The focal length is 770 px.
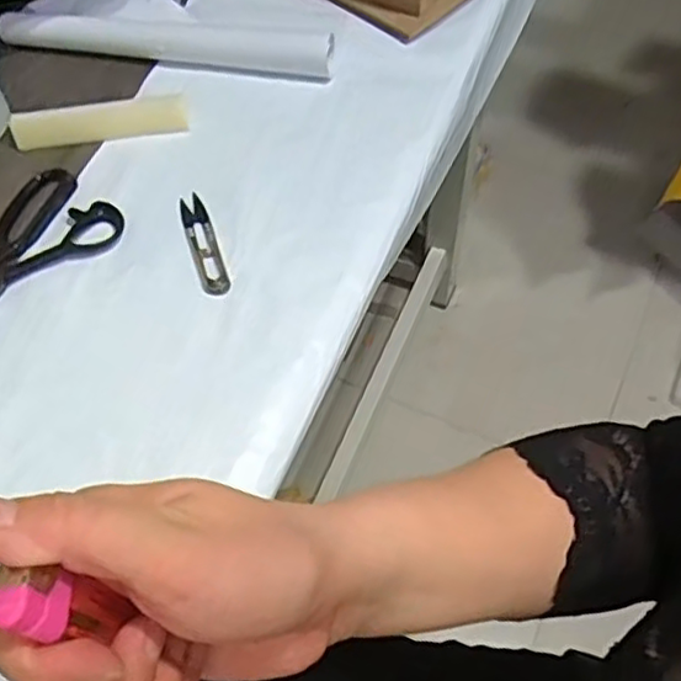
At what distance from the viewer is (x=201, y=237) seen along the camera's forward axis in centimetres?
58.9

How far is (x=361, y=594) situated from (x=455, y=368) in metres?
1.104

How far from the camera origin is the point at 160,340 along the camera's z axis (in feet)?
1.763

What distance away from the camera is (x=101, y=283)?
1.843 feet

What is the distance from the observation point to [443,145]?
2.202 ft

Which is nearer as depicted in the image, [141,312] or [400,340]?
[141,312]

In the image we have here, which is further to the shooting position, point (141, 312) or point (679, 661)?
point (141, 312)

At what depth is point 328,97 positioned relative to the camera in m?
0.658

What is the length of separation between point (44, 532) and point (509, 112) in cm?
151.5

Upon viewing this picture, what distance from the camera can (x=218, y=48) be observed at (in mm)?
687

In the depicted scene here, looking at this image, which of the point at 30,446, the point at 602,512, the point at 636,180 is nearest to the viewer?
the point at 602,512

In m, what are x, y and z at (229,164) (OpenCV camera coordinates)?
(-0.090, -0.143, 0.619)

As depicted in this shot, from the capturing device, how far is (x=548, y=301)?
142.5 centimetres

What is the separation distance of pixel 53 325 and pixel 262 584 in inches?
14.82

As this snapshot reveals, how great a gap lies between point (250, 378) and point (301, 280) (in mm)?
94

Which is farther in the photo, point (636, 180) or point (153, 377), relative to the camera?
point (636, 180)

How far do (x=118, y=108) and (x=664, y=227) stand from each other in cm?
117.8

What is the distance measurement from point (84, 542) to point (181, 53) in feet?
1.940

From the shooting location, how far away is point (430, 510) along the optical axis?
293mm

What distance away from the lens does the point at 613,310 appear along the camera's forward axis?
4.659ft

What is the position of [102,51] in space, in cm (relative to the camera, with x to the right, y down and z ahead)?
(-22.4, -27.3, 70.9)

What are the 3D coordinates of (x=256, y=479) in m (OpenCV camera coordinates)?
(-0.055, 0.091, 0.500)

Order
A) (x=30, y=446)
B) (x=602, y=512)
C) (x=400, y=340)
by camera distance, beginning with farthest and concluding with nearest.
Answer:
(x=400, y=340), (x=30, y=446), (x=602, y=512)
